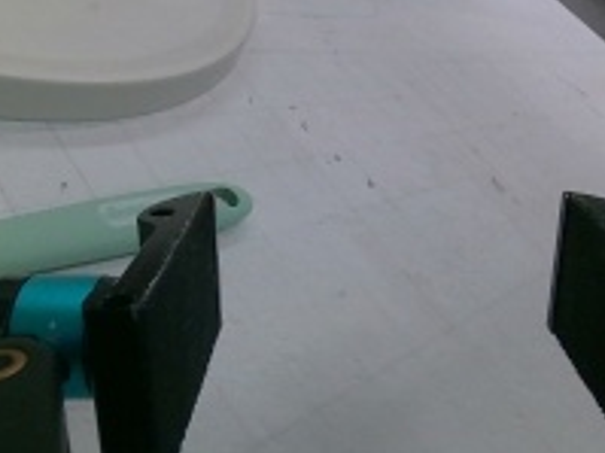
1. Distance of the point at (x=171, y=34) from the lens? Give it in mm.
Somewhere near 208 millimetres.
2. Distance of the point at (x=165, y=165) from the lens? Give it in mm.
Somewhere near 181 millimetres.
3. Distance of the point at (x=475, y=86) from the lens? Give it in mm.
Somewhere near 339 millimetres.
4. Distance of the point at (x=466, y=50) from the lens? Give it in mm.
Somewhere near 372 millimetres.
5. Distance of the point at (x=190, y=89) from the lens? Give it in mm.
Somewhere near 204 millimetres.
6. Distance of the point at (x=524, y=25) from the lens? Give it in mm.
Somewhere near 473 millimetres.
